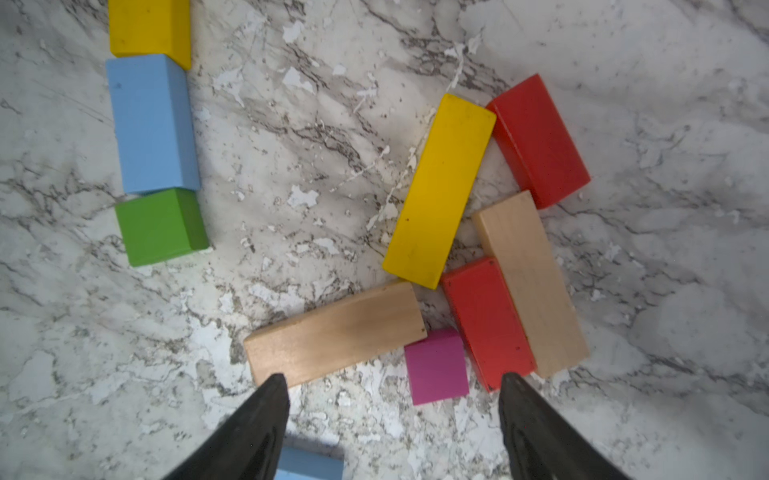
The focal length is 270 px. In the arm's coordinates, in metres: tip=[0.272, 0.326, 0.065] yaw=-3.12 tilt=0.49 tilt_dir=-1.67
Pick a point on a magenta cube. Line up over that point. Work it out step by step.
Magenta cube: pixel (436, 354)
Spot straight below the gripper: (382, 346)
Offset right in the image ≈ 0.028 m
Offset up in the image ≈ -0.004 m
Image right, in the arm's axes = (cos(yaw), sin(yaw)) = (cos(-3.12), sin(-3.12)) = (-1.000, -0.022)
Image up, in the arm's axes = (-sin(yaw), cos(yaw)) = (0.022, -1.000)
Move = offset right × image right + offset up × image up = 0.028 × (-1.000, -0.022) + (-0.004) × (0.022, -1.000) = (-0.028, 0.003) m
Target = tip + move = (0.272, 0.326) + (-0.028, 0.003) = (0.244, 0.329) m
Length of the move = √((-0.028)² + 0.003²) = 0.028 m
Lined up already (within 0.02 m)? 0.028 ≥ 0.02, so no
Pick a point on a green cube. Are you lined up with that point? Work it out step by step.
Green cube: pixel (161, 221)
Spot straight below the gripper: (382, 346)
Offset right in the image ≈ -0.109 m
Offset up in the image ≈ 0.057 m
Image right, in the arm's axes = (cos(yaw), sin(yaw)) = (cos(-3.12), sin(-3.12)) = (-1.000, -0.022)
Image up, in the arm's axes = (-sin(yaw), cos(yaw)) = (0.022, -1.000)
Move = offset right × image right + offset up × image up = -0.109 × (-1.000, -0.022) + 0.057 × (0.022, -1.000) = (0.110, -0.055) m
Target = tip + move = (0.272, 0.326) + (0.110, -0.055) = (0.382, 0.271) m
Length of the move = √(0.110² + (-0.055)²) = 0.123 m
Lined up (within 0.02 m)? 0.123 ≥ 0.02, so no
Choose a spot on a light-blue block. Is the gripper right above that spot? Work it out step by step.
Light-blue block: pixel (148, 81)
Spot straight below the gripper: (382, 346)
Offset right in the image ≈ -0.115 m
Offset up in the image ≈ 0.121 m
Image right, in the arm's axes = (cos(yaw), sin(yaw)) = (cos(-3.12), sin(-3.12)) = (-1.000, -0.022)
Image up, in the arm's axes = (-sin(yaw), cos(yaw)) = (0.022, -1.000)
Move = offset right × image right + offset up × image up = -0.115 × (-1.000, -0.022) + 0.121 × (0.022, -1.000) = (0.118, -0.118) m
Target = tip + move = (0.272, 0.326) + (0.118, -0.118) = (0.390, 0.208) m
Length of the move = √(0.118² + (-0.118)²) = 0.167 m
Lined up (within 0.02 m)? 0.167 ≥ 0.02, so no
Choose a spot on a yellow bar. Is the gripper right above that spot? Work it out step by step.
Yellow bar: pixel (463, 125)
Spot straight below the gripper: (382, 346)
Offset right in the image ≈ 0.039 m
Offset up in the image ≈ 0.105 m
Image right, in the arm's axes = (cos(yaw), sin(yaw)) = (cos(-3.12), sin(-3.12)) = (-1.000, -0.022)
Image up, in the arm's axes = (-sin(yaw), cos(yaw)) = (0.022, -1.000)
Move = offset right × image right + offset up × image up = 0.039 × (-1.000, -0.022) + 0.105 × (0.022, -1.000) = (-0.037, -0.106) m
Target = tip + move = (0.272, 0.326) + (-0.037, -0.106) = (0.235, 0.220) m
Length of the move = √((-0.037)² + (-0.106)²) = 0.112 m
Lined up (within 0.02 m)? 0.112 ≥ 0.02, so no
